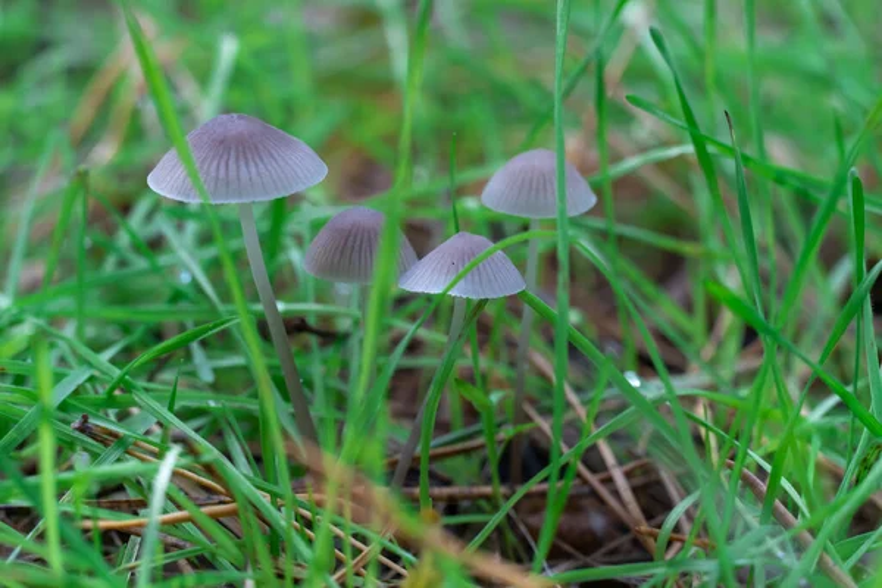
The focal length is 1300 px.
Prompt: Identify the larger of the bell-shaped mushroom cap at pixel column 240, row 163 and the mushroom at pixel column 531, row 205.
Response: the mushroom

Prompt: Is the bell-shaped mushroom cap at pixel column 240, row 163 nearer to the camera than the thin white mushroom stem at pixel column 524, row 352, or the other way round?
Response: The bell-shaped mushroom cap, by the look of it.

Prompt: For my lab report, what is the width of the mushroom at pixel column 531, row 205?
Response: It's about 1.6 centimetres across.

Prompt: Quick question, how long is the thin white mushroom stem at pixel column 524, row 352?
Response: Estimated 4.4 centimetres.

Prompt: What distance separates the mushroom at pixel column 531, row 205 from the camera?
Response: 20.5 centimetres from the camera.

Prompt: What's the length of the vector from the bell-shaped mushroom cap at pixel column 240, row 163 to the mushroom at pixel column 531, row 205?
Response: Somewhere around 4.9 centimetres.

